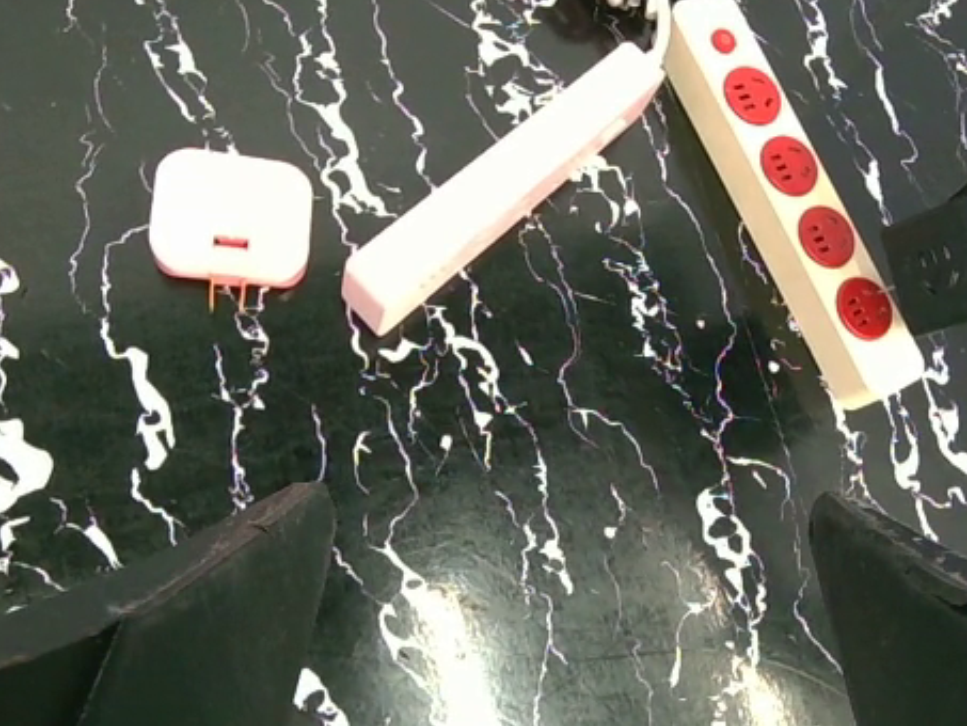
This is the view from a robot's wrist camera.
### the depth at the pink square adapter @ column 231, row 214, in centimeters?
That's 36.1 cm.

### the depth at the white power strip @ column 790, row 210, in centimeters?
That's 45.7 cm.

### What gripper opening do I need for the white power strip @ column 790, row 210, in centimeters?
Probably around 5.3 cm.

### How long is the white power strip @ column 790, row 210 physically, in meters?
My estimate is 0.246 m.

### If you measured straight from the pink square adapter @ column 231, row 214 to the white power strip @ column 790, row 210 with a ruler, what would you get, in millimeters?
My estimate is 285 mm.

